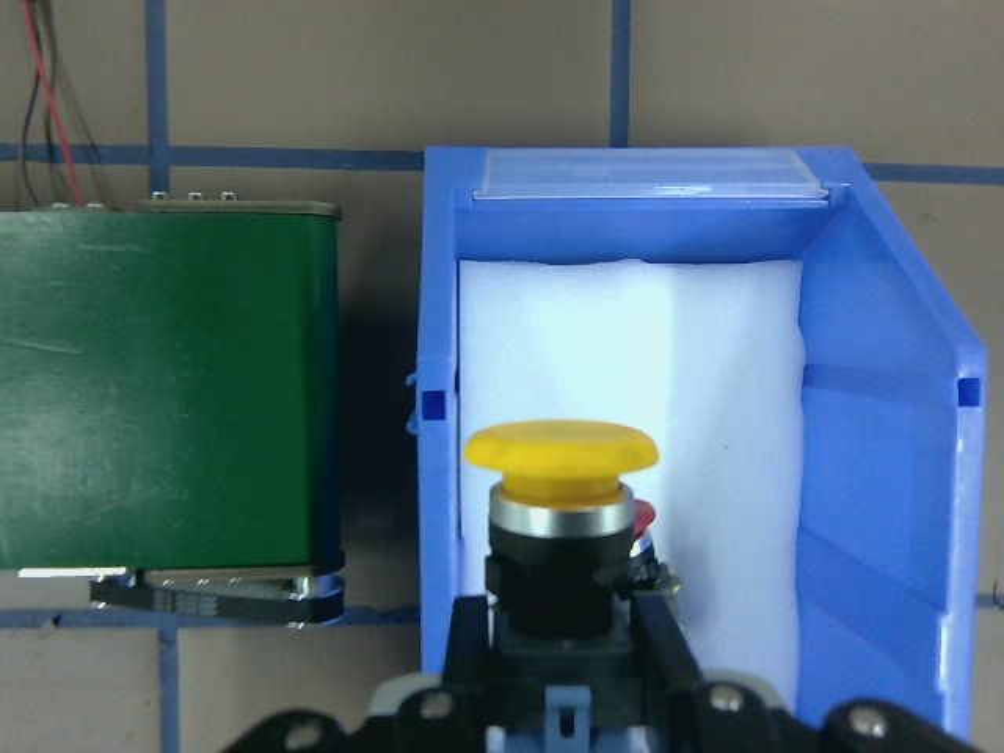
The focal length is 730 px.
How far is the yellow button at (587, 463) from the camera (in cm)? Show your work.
Physical size ≈ 3.8 cm
Endpoints: (472, 463), (653, 463)
Apparent size = 653 - 472 = 181 px
Distance = focal length * physical size / apparent size = 730 * 3.8 / 181 = 15.3 cm
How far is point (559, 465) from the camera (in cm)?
14.6
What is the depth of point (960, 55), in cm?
39.3
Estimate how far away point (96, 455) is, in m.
0.307
